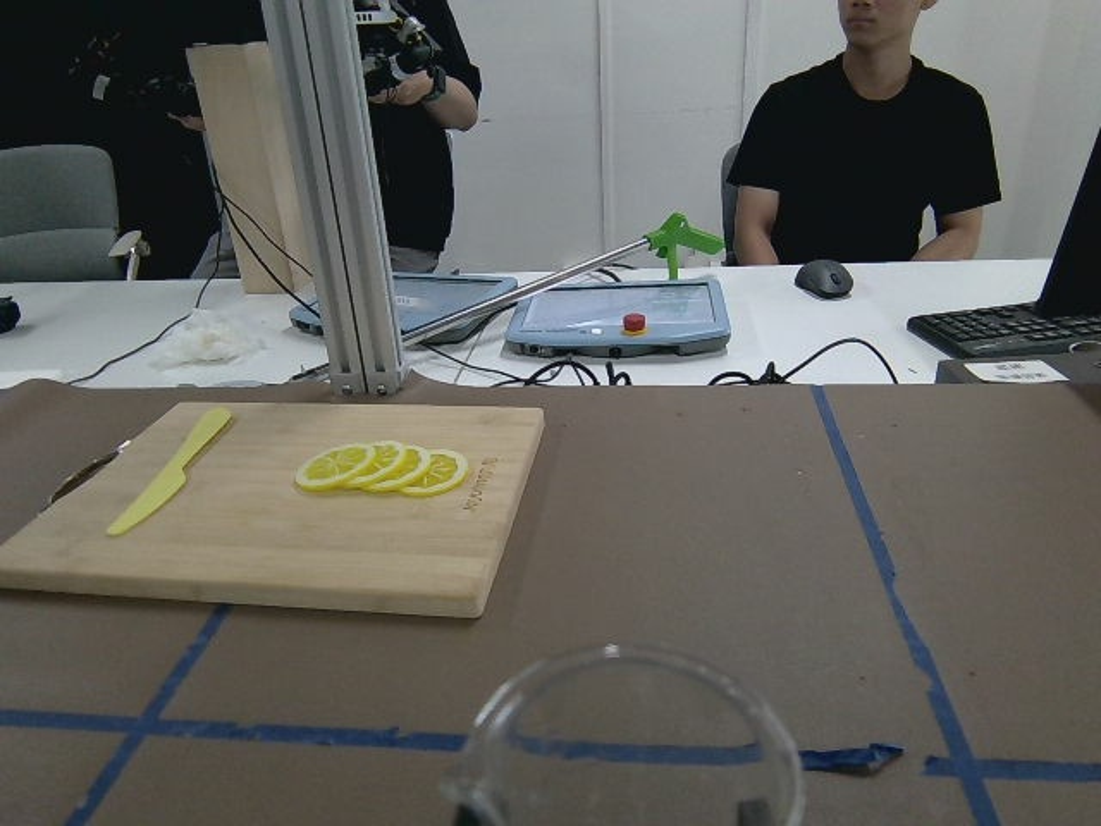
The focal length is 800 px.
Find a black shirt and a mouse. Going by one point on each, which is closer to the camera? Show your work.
Black shirt: at (854, 164), depth ≈ 159.7 cm
Mouse: at (823, 276), depth ≈ 120.8 cm
Comparison: 120.8 < 159.7
Closer to the camera: mouse
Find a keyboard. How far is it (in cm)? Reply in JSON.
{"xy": [1010, 331], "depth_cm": 99.6}
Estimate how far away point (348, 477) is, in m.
0.555
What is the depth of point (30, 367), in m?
1.127
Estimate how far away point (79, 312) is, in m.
1.339
